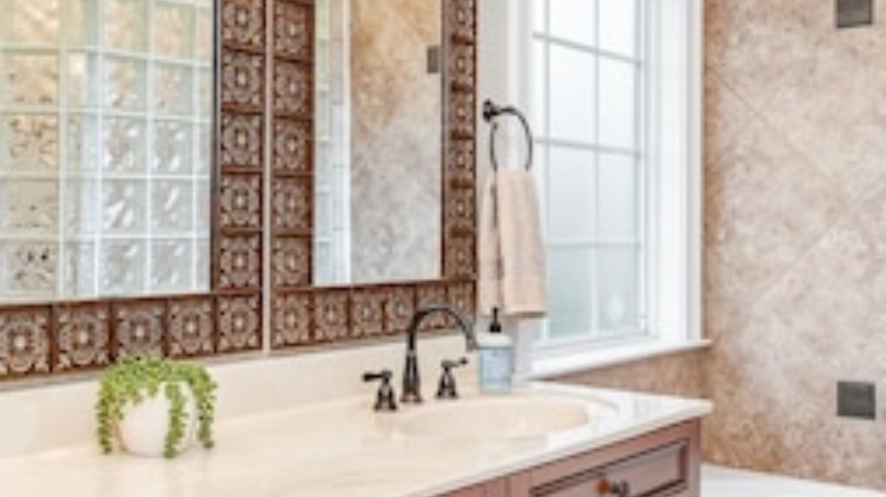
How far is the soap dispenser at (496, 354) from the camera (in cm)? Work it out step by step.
Endpoints: (489, 308), (501, 392)
True size ≈ 19.0 cm
Size in the image = √((501 − 489)² + (392 − 308)²) = 85 px
Focal length ≈ 1050 px
Distance = focal length × true size ÷ size in the image = 1050 × 19.0 ÷ 85 = 234.7 cm
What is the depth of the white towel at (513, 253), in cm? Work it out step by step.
Endpoints: (513, 167), (513, 320)
True size ≈ 35.4 cm
Size in the image = 320 − 167 = 153 px
Distance = focal length × true size ÷ size in the image = 1050 × 35.4 ÷ 153 = 242.9 cm
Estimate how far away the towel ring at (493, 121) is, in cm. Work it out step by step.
Endpoints: (484, 100), (533, 169)
True size ≈ 20.5 cm
Size in the image = √((533 − 484)² + (169 − 100)²) = 85 px
Distance = focal length × true size ÷ size in the image = 1050 × 20.5 ÷ 85 = 253.2 cm
